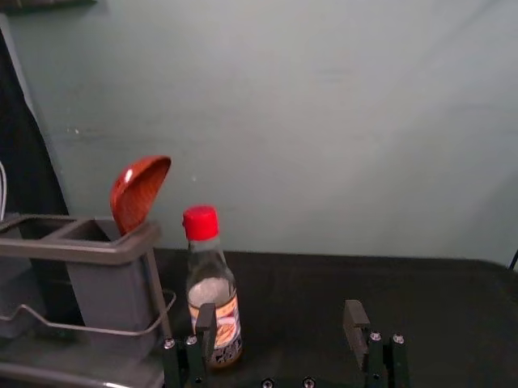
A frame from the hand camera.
Query: I'm curious how wide the red cap is.
Result: 33 mm
